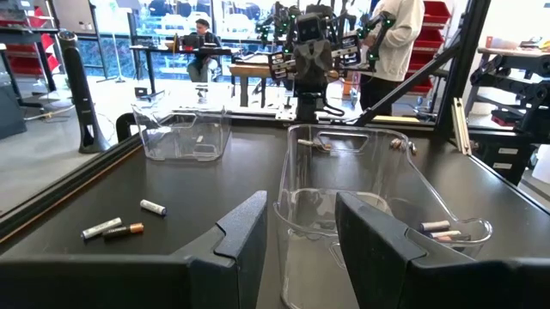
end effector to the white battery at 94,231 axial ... 18 centimeters
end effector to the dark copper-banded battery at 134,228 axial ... 19 centimeters
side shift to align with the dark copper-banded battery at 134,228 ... 18 centimeters left
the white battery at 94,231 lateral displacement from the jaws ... 23 centimeters left
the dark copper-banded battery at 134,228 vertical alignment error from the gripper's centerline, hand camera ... 14 centimeters down
